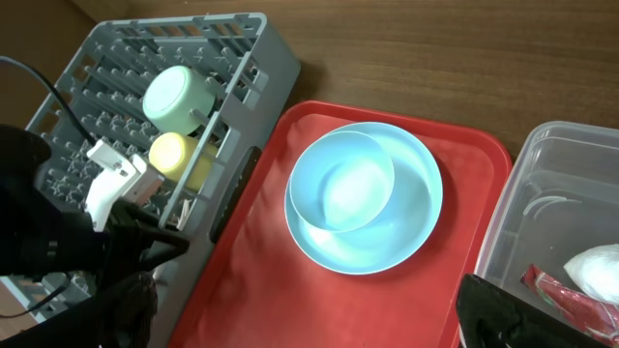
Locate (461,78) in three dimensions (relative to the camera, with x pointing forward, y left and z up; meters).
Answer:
(0.389, -0.193, 0.117)

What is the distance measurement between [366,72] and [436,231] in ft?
0.81

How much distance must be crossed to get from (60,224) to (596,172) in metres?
0.47

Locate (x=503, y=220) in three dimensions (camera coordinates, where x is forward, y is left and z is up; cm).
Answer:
(22.9, -14.5, -3.5)

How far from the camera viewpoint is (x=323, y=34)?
0.52 m

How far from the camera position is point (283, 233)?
0.40 m

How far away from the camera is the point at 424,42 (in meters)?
0.43

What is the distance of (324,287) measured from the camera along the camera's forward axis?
356 mm

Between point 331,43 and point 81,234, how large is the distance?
0.42 metres

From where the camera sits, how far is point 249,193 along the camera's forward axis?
44.0 cm

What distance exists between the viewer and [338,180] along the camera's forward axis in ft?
1.30

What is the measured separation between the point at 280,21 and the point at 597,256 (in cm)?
55.2

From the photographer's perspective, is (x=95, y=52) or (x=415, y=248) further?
(x=95, y=52)

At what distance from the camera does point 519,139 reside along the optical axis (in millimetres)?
334

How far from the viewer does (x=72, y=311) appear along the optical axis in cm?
6.7

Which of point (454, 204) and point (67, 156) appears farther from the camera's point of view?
point (67, 156)

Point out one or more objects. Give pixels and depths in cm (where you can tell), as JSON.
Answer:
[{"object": "wrapper", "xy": [555, 289], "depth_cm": 25.8}, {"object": "clear tub", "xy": [542, 193]}, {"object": "tissue", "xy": [595, 266], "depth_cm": 24.4}]
